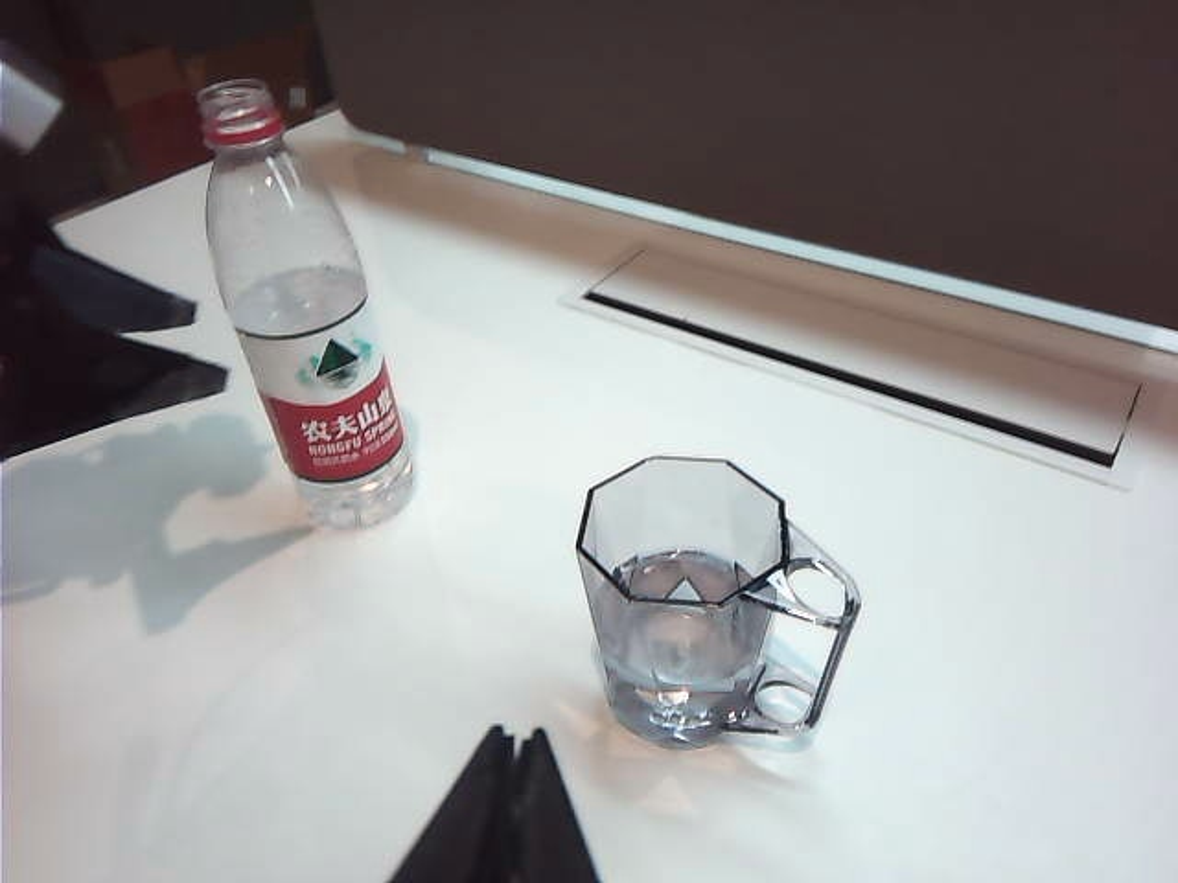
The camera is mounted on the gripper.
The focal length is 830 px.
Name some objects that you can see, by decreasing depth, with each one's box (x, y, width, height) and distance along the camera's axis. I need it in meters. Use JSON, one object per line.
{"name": "clear glass mug", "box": [576, 456, 284, 291], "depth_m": 0.378}
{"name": "plastic water bottle", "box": [199, 79, 213, 449], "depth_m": 0.373}

